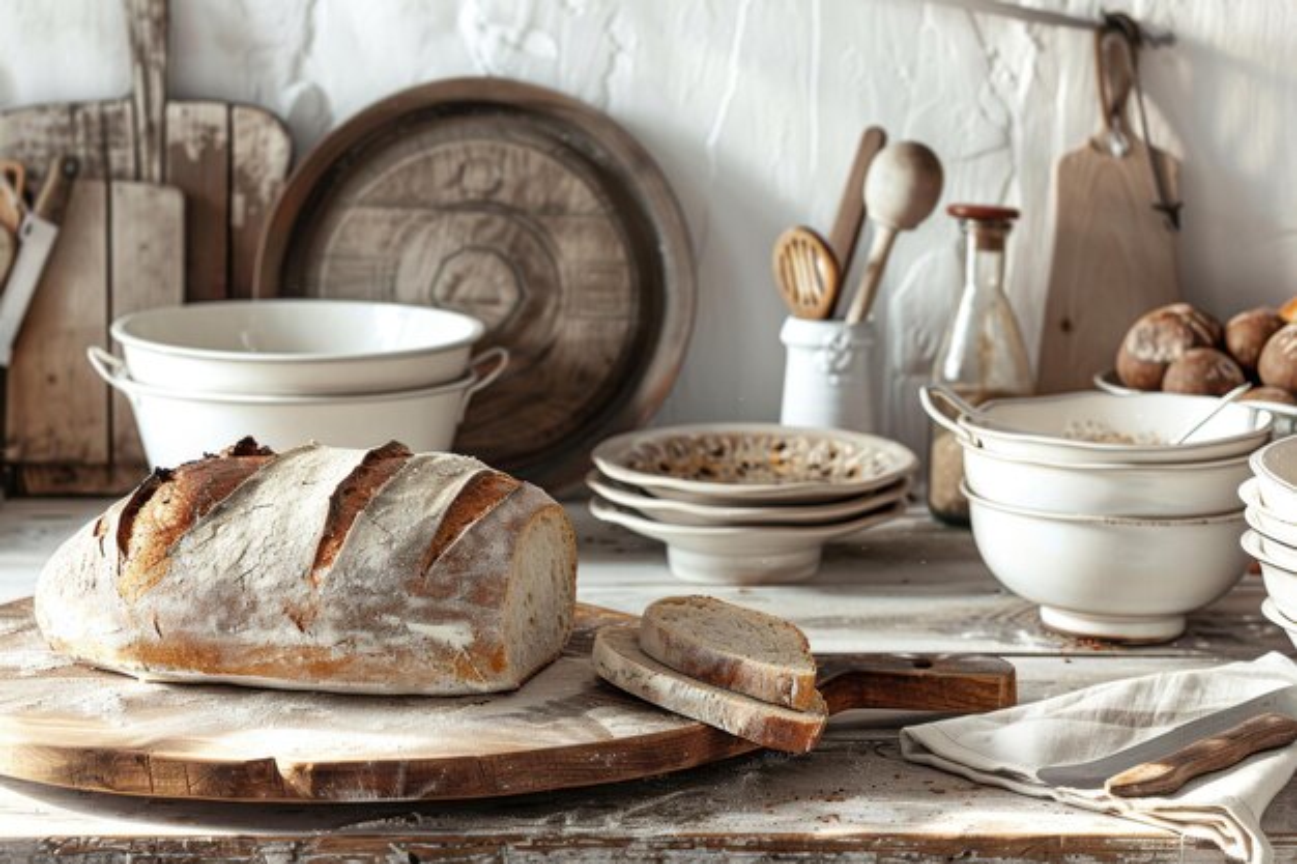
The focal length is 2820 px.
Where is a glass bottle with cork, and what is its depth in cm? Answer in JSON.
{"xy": [974, 349], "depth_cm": 191.2}
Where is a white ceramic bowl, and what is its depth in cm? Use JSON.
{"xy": [291, 415], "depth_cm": 175.7}
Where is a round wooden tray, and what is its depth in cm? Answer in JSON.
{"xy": [504, 253], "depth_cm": 200.8}
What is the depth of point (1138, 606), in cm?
166.6
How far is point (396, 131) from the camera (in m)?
1.989
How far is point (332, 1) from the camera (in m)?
1.998
